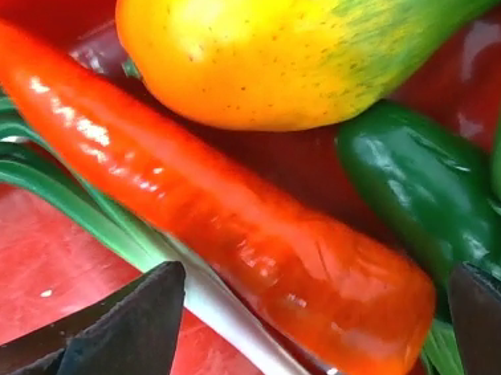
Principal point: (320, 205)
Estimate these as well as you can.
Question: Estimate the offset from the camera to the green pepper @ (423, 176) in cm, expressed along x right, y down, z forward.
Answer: (2.9, -0.8, 14.7)

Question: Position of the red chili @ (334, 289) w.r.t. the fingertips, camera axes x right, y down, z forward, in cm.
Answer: (0.6, 0.3, -0.9)

